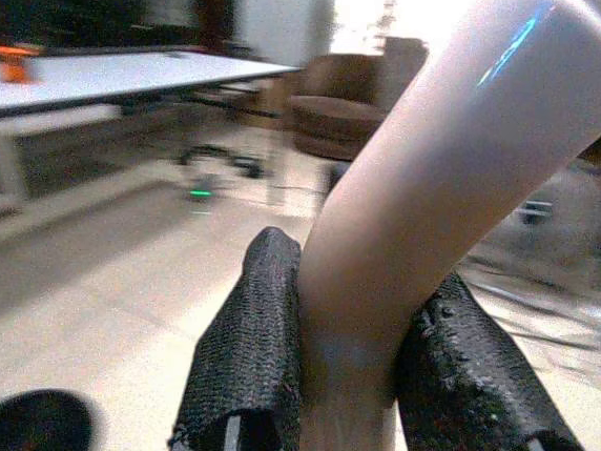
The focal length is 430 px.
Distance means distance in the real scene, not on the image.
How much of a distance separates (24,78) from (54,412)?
2.486 ft

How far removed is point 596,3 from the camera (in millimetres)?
57

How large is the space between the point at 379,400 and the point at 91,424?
0.907 metres

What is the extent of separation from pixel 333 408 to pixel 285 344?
0.026m

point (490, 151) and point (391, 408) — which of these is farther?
point (391, 408)

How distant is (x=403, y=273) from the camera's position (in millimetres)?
64

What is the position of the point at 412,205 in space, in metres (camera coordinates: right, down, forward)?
(0.016, -0.003, 0.061)

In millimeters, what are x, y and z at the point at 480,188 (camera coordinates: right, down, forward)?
(25, -5, 59)

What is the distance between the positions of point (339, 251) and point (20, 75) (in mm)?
1208

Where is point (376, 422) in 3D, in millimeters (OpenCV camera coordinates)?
(14, 36, 79)

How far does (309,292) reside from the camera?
7.1 cm

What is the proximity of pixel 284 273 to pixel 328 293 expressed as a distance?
0.011 metres

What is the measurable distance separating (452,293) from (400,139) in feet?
0.085

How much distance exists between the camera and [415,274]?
2.50 inches

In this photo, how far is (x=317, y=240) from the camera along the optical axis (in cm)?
7.3

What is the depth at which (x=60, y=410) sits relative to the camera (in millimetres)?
828

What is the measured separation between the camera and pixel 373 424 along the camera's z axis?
0.258 ft

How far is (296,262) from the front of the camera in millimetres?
81

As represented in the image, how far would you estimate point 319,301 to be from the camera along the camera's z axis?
2.75 inches
